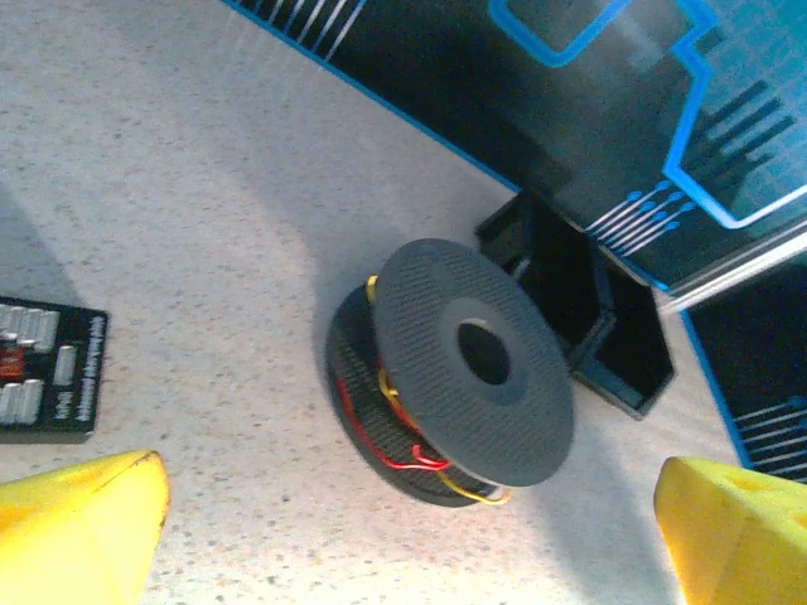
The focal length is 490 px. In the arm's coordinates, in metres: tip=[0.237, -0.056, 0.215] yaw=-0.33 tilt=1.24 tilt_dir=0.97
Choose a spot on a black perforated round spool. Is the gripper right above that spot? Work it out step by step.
Black perforated round spool: pixel (506, 431)
Spot straight below the gripper: (133, 598)
Offset right in the image: about 0.189 m
Offset up in the image: about 0.110 m
Image right, in the arm's axes = (cos(yaw), sin(yaw)) = (cos(-0.33), sin(-0.33)) = (0.946, -0.324)
Image up, in the arm's axes = (-sin(yaw), cos(yaw)) = (0.324, 0.946)
Move = offset right * image right + offset up * image up = 0.189 * (0.946, -0.324) + 0.110 * (0.324, 0.946) = (0.214, 0.043) m
Target = tip + move = (0.237, -0.056) + (0.214, 0.043) = (0.451, -0.013) m
Length of the move = sqrt(0.214^2 + 0.043^2) = 0.218 m
Lined up (within 0.02 m)? 0.218 >= 0.02, so no
